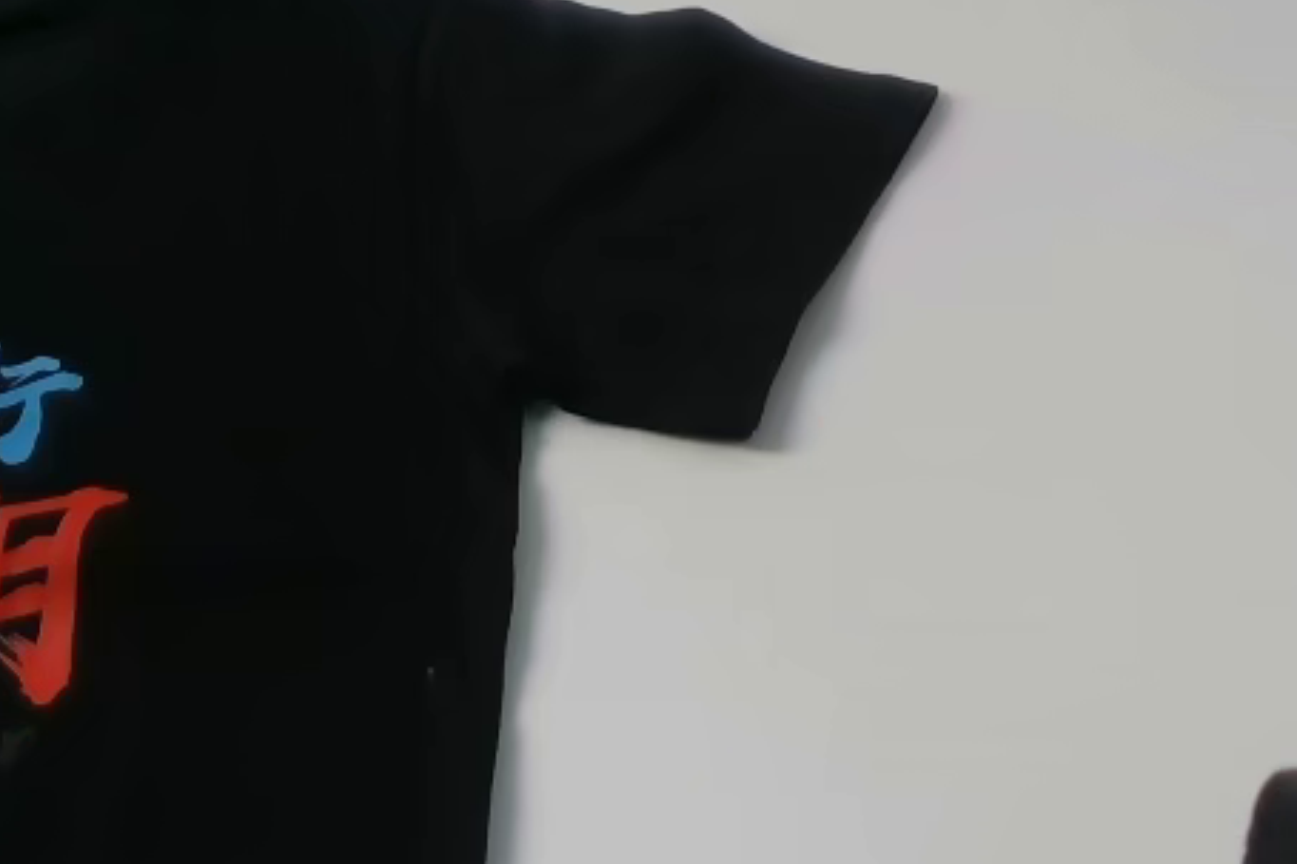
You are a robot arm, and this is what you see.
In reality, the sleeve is 5 inches wide.
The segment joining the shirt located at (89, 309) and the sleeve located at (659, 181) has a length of 7 inches.
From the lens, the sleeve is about 21 inches away.
